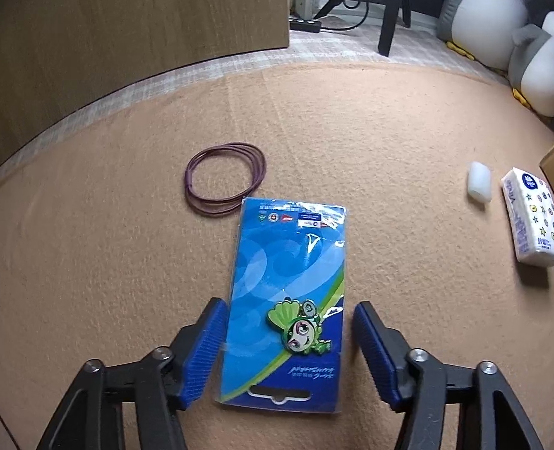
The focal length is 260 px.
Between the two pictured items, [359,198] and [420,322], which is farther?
[359,198]

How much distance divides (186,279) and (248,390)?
0.066 meters

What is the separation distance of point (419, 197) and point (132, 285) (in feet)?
0.612

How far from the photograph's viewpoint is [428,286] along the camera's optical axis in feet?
0.405

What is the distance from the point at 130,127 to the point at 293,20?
0.252m

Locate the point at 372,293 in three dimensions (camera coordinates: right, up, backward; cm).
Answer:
(5.0, -3.6, -12.4)

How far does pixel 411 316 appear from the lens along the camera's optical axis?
117 millimetres

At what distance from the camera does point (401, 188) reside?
151mm

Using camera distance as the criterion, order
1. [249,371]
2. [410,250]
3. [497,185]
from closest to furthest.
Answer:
1. [249,371]
2. [410,250]
3. [497,185]

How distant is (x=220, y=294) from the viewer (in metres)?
0.126

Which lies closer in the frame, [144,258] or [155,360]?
[155,360]

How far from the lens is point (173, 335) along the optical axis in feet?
0.382

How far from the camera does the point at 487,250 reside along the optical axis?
0.131 metres

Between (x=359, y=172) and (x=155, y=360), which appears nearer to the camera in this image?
(x=155, y=360)

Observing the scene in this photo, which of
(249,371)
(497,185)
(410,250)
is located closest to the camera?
(249,371)

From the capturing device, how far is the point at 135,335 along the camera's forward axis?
0.116m

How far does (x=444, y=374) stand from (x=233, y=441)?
104 millimetres

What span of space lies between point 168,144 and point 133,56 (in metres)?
0.144

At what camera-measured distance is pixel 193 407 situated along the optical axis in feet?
0.329

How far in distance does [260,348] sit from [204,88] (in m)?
0.209

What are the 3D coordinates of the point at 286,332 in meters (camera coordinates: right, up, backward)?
(0.004, -0.050, -0.110)

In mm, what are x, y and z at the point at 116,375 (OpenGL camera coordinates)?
(-55, -49, -62)

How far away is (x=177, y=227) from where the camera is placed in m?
0.142
